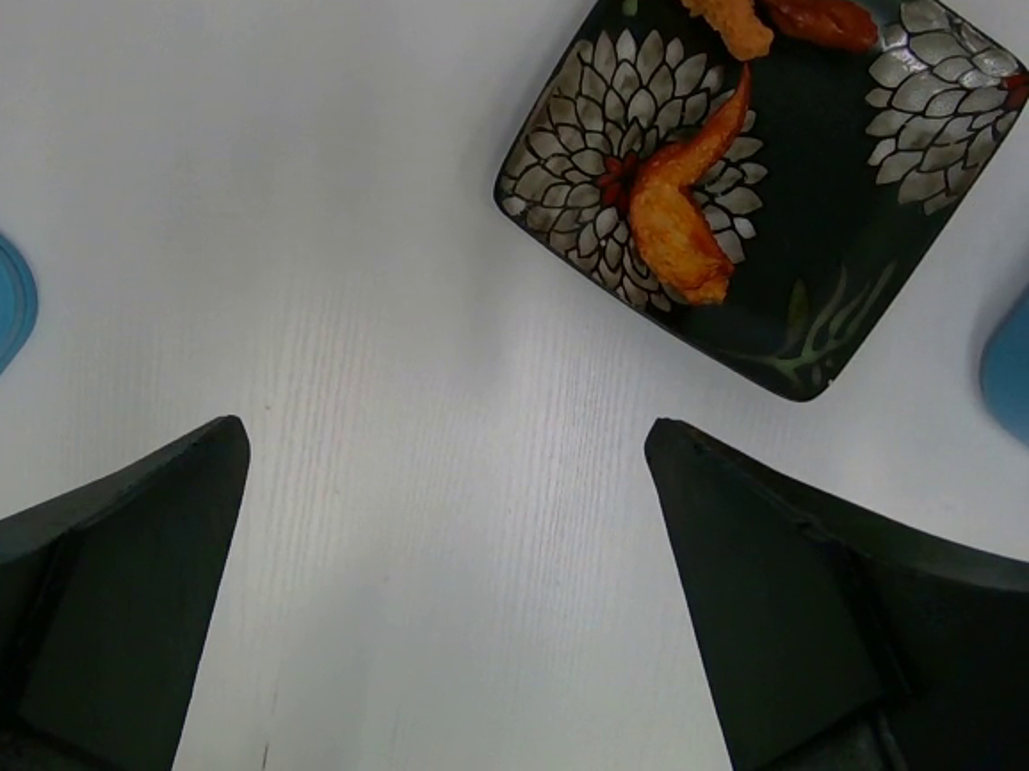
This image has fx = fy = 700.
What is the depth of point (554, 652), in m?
0.372
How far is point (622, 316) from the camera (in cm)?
35.4
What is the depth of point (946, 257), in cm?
34.9
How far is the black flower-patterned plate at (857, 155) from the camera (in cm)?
33.2
